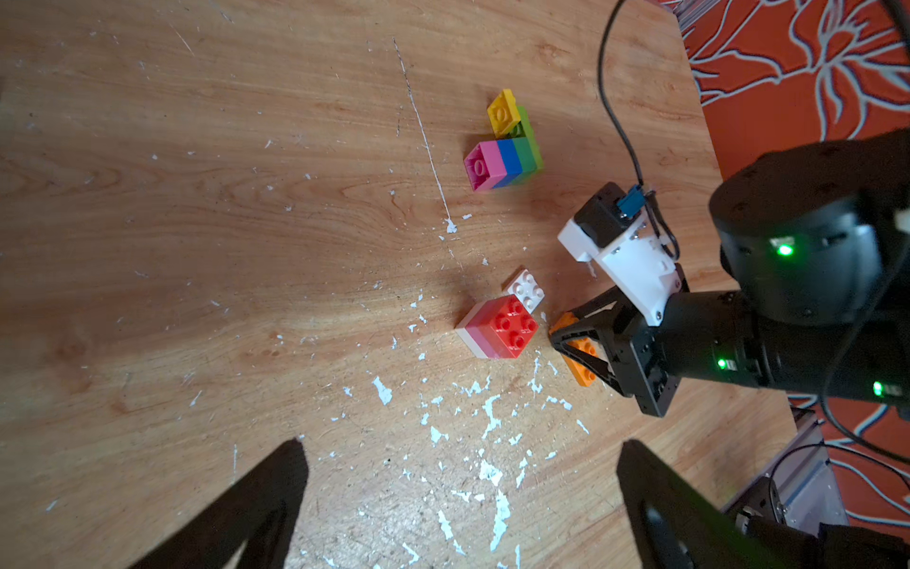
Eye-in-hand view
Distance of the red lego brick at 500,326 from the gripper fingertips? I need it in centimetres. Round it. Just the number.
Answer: 13
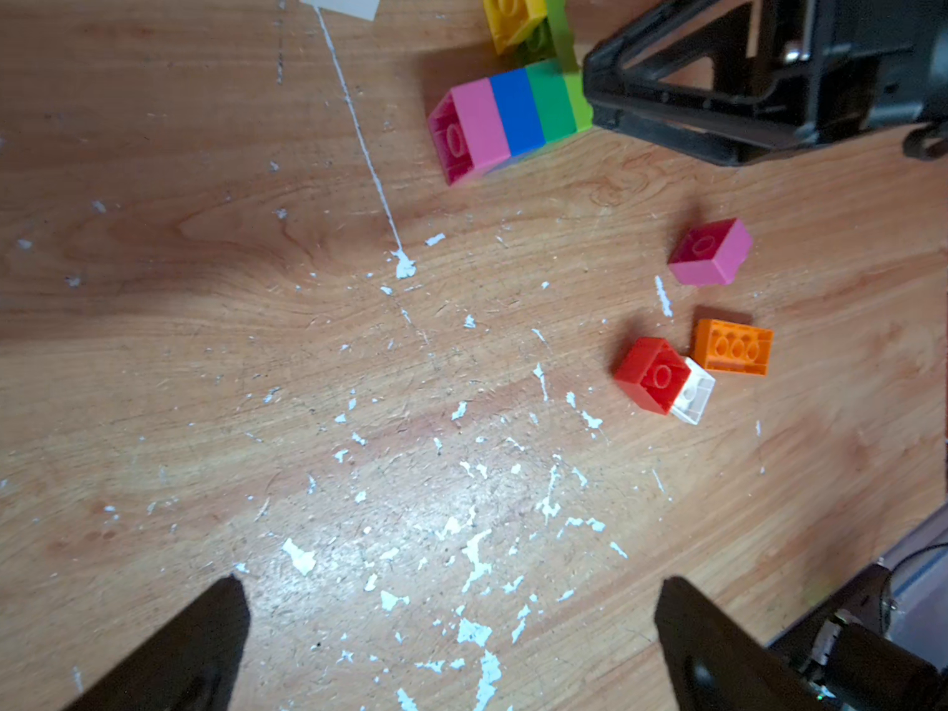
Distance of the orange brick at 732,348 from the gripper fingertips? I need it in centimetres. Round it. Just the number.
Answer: 27
